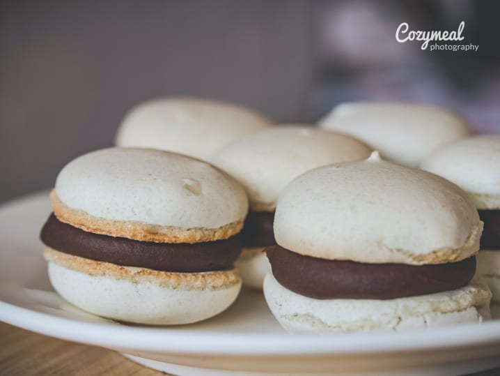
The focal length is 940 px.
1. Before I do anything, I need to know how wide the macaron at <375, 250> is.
Best guess: 4.4 centimeters.
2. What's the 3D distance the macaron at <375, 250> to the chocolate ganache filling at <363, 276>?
I'd say 0.6 centimeters.
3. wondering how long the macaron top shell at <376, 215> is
It's 4.3 centimeters long.
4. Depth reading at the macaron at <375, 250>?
Roughly 19.3 centimeters from the viewpoint.
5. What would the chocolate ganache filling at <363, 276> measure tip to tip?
My estimate is 4.1 centimeters.
